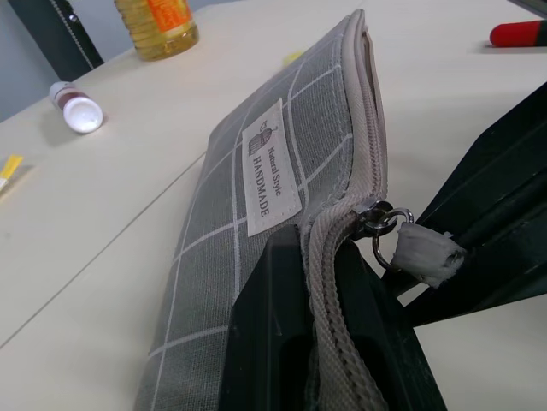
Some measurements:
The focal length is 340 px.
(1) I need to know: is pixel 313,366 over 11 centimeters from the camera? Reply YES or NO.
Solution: NO.
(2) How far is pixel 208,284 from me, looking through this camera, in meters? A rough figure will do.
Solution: 0.13
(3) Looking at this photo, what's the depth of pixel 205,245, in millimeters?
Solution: 141
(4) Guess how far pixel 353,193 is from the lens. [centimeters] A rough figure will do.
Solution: 8
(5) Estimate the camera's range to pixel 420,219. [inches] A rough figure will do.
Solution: 3
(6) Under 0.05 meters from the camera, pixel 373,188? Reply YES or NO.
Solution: NO.
